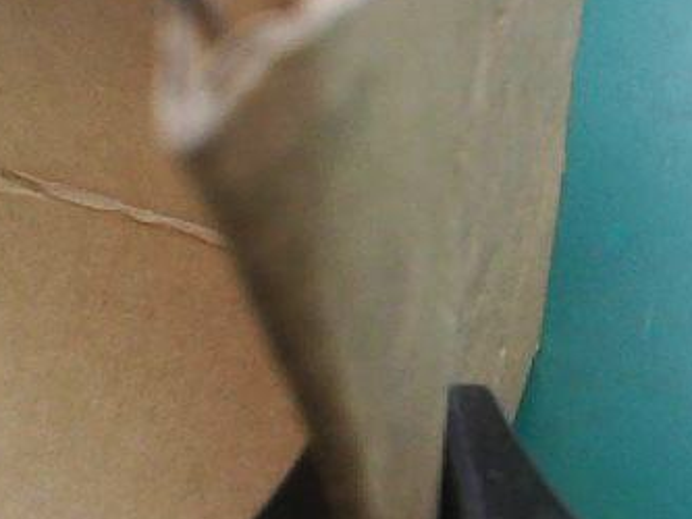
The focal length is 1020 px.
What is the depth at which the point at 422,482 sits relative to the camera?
10.1 centimetres

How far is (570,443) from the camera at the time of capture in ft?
0.741

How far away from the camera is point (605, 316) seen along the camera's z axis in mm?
227

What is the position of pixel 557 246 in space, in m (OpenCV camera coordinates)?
(0.049, -0.003, 0.234)

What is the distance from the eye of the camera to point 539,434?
0.229m

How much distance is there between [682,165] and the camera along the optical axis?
22.6cm

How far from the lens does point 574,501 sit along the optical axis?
224mm

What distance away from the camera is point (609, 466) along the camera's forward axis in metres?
0.222

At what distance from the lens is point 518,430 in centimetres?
23.1

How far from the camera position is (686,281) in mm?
221
